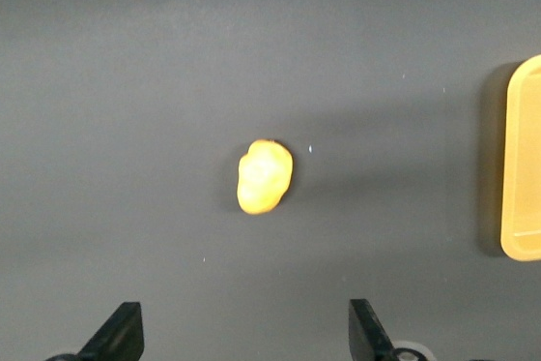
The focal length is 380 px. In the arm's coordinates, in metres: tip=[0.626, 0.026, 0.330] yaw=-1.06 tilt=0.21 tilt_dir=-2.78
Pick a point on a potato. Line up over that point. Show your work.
Potato: at (264, 177)
Where the gripper would land: (269, 166)
Error right in the image ≈ -0.006 m
Error up in the image ≈ -0.013 m
Image right, in the arm's axes = (cos(yaw), sin(yaw)) = (cos(-1.06), sin(-1.06)) = (0.489, -0.872)
Image up, in the arm's axes = (-sin(yaw), cos(yaw)) = (0.872, 0.489)
Move = error right × image right + error up × image up = -0.006 × (0.489, -0.872) + (-0.013) × (0.872, 0.489) = (-0.014, -0.001) m
New position = tip + move = (0.626, 0.026) + (-0.014, -0.001) = (0.612, 0.025) m
Distance to move = √((-0.014)² + (-0.001)²) = 0.014 m
Lined up before the move (within 0.02 m)? 0.014 < 0.02, so yes
